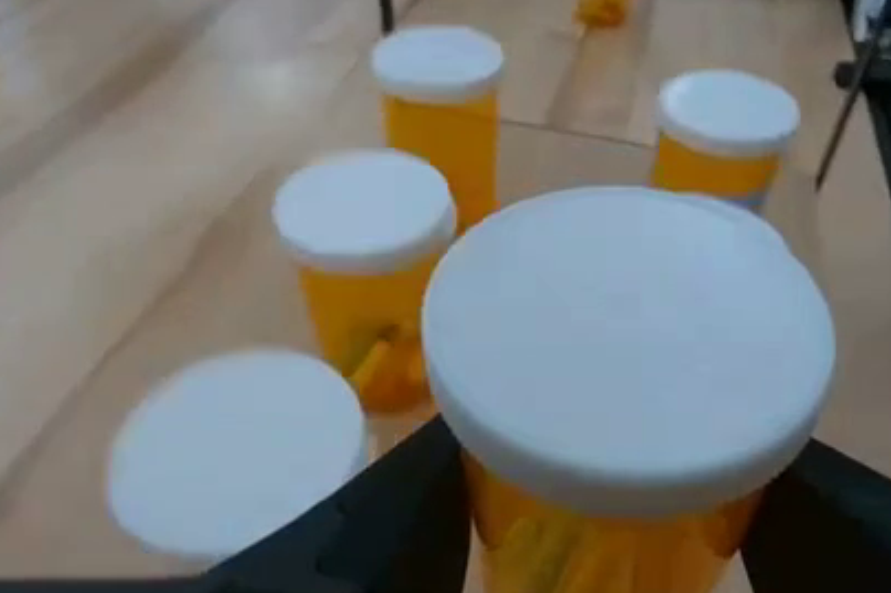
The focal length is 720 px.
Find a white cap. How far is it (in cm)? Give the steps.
Pixel: (631, 333)
Edge pixels: (426, 352), (832, 352)
Span in the image = 832 - 426 = 406 px
Actual span ≈ 4.4 cm
Depth = focal length × actual span / span in the image = 720 × 4.4 / 406 = 7.8 cm
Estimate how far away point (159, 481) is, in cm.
12.6
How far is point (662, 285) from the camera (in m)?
0.083
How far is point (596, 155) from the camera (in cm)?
41.6
